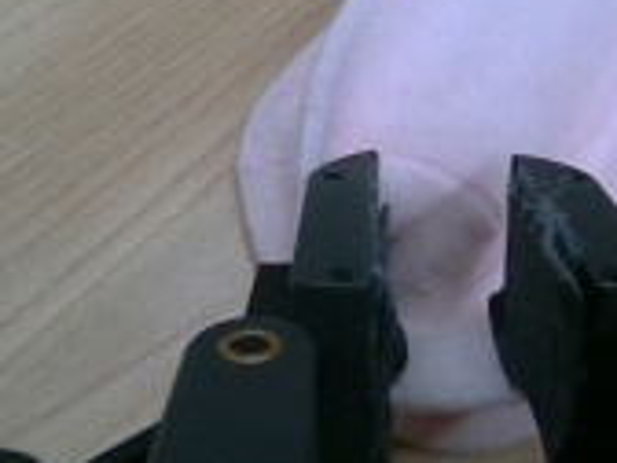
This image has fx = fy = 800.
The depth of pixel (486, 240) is 10 centimetres.
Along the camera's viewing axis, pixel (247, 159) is 12 centimetres out.
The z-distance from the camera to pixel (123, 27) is 13 centimetres.
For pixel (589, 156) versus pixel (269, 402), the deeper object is pixel (589, 156).
